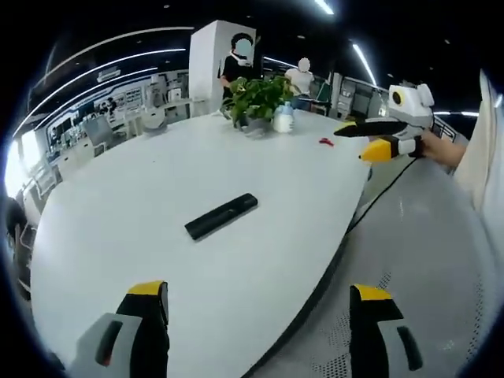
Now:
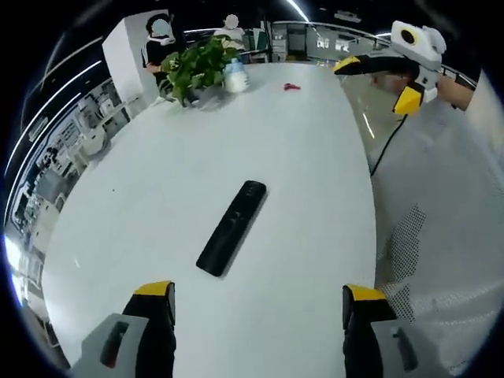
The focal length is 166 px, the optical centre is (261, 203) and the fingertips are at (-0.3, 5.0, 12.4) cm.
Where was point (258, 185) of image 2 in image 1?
[254, 199]
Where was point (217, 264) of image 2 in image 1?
[198, 233]
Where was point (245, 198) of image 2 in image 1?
[240, 203]
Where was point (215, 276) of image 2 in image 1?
[193, 238]
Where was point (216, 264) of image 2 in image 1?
[198, 230]
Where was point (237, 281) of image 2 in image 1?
[207, 248]
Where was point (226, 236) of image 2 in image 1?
[214, 218]
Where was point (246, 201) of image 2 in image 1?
[240, 205]
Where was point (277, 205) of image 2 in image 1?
[261, 215]
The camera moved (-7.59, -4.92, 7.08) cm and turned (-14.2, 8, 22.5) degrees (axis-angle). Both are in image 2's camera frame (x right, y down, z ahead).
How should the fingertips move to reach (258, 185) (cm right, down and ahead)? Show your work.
Same point in image 1: (254, 199)
Lens distortion: small
Without the rotation = (254, 199) rotated by (14.2, -8, -22.5) degrees = (221, 165)
Parallax in x = 221 − 258 = -37 px
Pixels from centre = 221 − 261 = -40 px
Depth = (focal length × move right − pixels from centre × move ahead) ÷ parallax = (166 × (-7.59) − (-40) × 7.08) ÷ (-37) = (-1259.94 − (-283.2)) ÷ (-37) = -976.74 ÷ (-37) = 26.4 cm
Right of the camera = (x − centre x) × depth ÷ focal length = (258 − 261) × 26.4 ÷ 166 = -0.5 cm
Down from the camera = (y − centre y) × depth ÷ focal length = (185 − 203) × 26.4 ÷ 166 = -2.9 cm
Offset = (right, down, depth) − fingertips = (-0.5, -2.9, 26.4) − (-0.3, 5.0, 12.4) = (-0.2, -7.9, 14.0) cm
Between the fingers? no
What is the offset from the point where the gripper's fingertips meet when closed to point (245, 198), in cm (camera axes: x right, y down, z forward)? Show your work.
Same point in image 1: (240, 203)
Lens distortion: small
Without the rotation = (240, 203) rotated by (14.2, -8, -22.5) degrees = (209, 175)
Parallax in x = 209 − 245 = -36 px
Pixels from centre = 209 − 261 = -52 px
Depth = (focal length × move right − pixels from centre × move ahead) ÷ parallax = (166 × (-7.59) − (-52) × 7.08) ÷ (-36) = (-1259.94 − (-368.16)) ÷ (-36) = -891.78 ÷ (-36) = 24.8 cm
Right of the camera = (x − centre x) × depth ÷ focal length = (245 − 261) × 24.8 ÷ 166 = -2.4 cm
Down from the camera = (y − centre y) × depth ÷ focal length = (198 − 203) × 24.8 ÷ 166 = -0.7 cm
Offset = (right, down, depth) − fingertips = (-2.4, -0.7, 24.8) − (-0.3, 5.0, 12.4) = (-2.1, -5.7, 12.4) cm
Between the fingers? no
